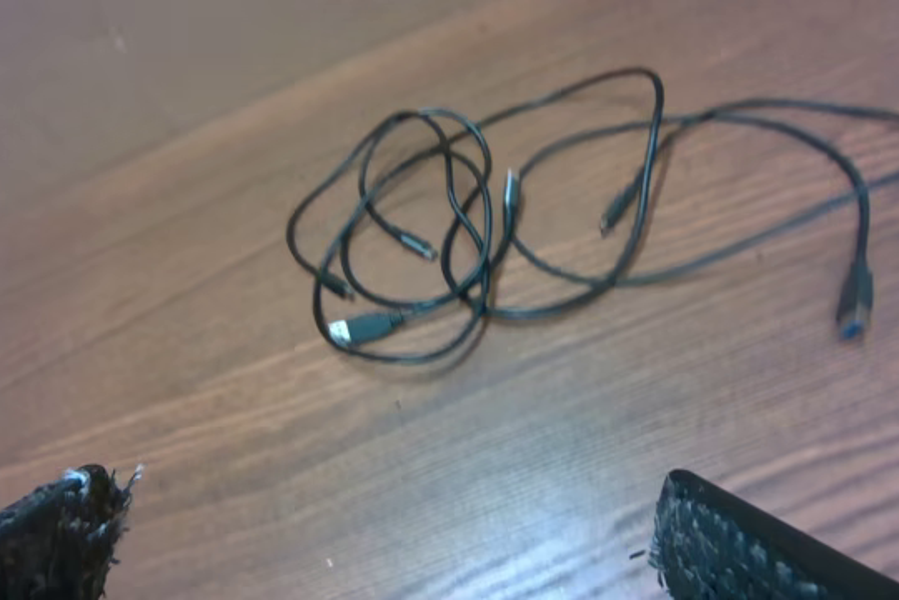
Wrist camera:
* **the small plug at 858,290 L-R distance from jaws (cm; positive means left):** -22.6
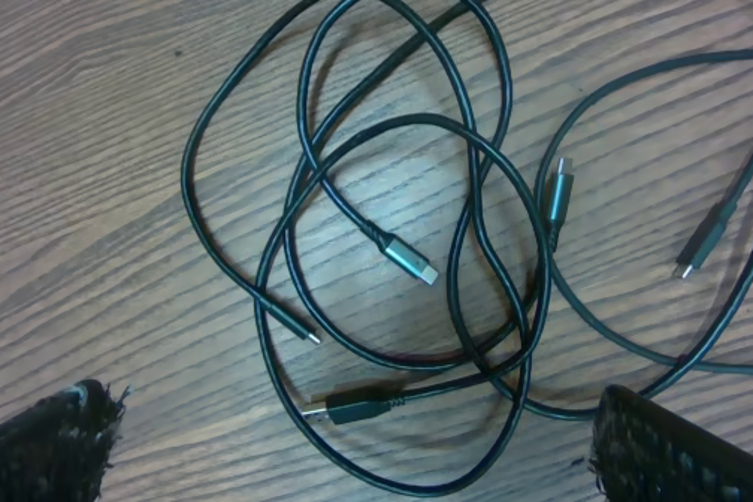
* **the small plug at 713,226 L-R distance from jaws (cm; use signs: + is left):** -15.8
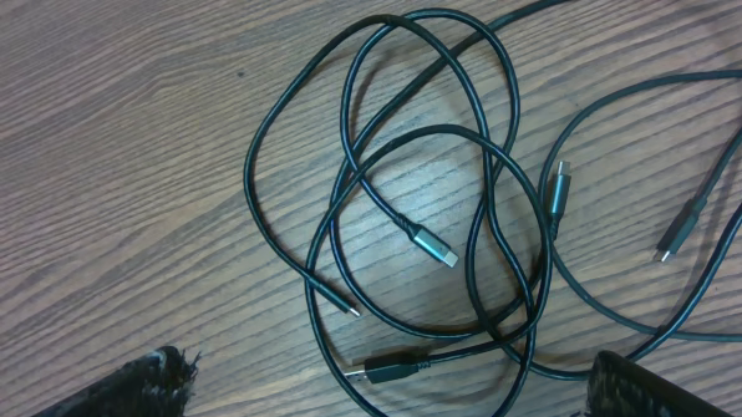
* **the small plug at 681,225 L-R distance from jaws (cm; positive means left):** -15.4
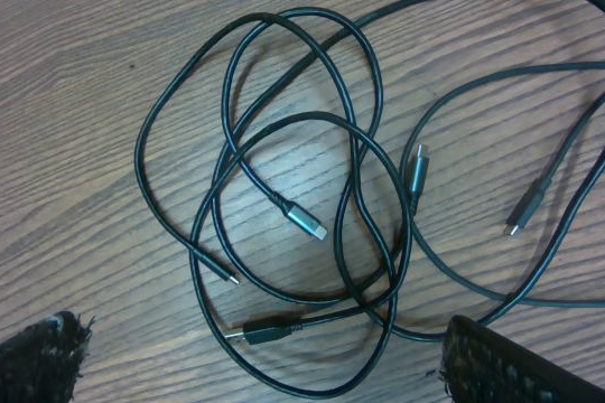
* **the small plug at 532,197 L-R distance from jaws (cm; use signs: + is left):** -15.8
